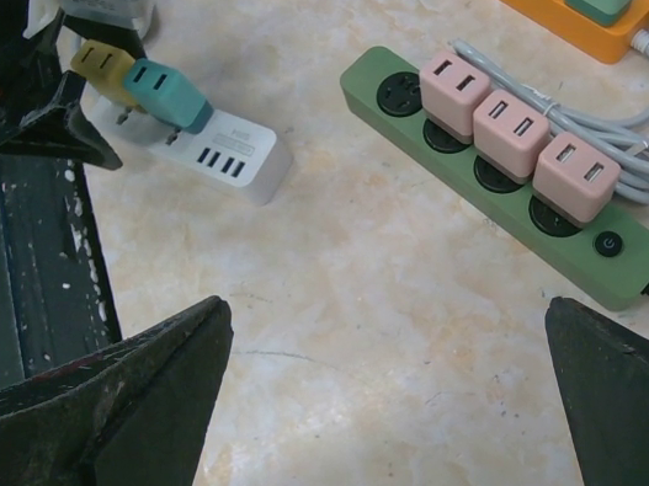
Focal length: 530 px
Suppose the yellow plug is slid to the left in the camera's view while the gripper stays still. Relative to the gripper, is the yellow plug moving toward it or away from it? -> Away from it.
If you had to point to where the yellow plug isn't, would you point right or left of centre? -> Right.
Is 'go left' good advice for getting the gripper to the socket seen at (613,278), judging by the camera view? -> No.
Which half, bottom or top, does the socket occupy after the frame is given a three-quarter turn anticlockwise? -> Bottom.
